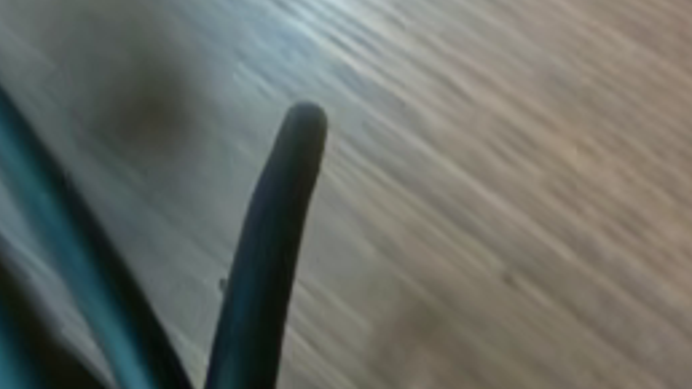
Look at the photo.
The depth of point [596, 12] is 20cm.
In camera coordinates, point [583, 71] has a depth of 20cm.
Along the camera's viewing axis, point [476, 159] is 20cm out.
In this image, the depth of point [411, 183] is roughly 21cm.
